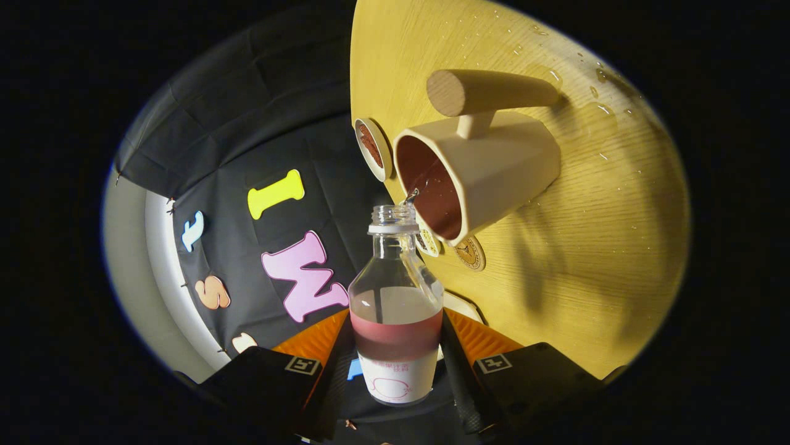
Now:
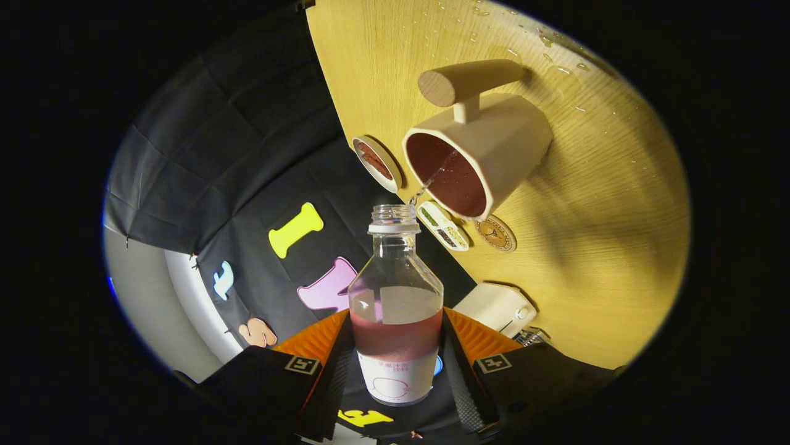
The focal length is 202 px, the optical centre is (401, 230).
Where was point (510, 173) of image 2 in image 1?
[498, 204]
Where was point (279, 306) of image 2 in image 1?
[240, 268]
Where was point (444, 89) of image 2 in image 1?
[454, 95]
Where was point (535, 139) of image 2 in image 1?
[538, 173]
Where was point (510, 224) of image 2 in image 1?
[485, 245]
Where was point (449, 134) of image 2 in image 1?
[442, 147]
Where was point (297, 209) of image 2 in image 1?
[282, 173]
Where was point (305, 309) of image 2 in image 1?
[265, 276]
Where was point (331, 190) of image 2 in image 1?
[320, 162]
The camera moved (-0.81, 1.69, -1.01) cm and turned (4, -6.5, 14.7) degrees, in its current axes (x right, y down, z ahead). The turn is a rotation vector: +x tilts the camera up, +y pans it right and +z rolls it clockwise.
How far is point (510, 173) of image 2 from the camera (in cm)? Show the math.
In image 1: (498, 204)
Lens distortion: too large to triangulate
Estimated depth ≈ 10.4 cm
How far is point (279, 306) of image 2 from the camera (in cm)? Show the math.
In image 1: (240, 268)
Lens distortion: too large to triangulate
Estimated depth ≈ 78.3 cm
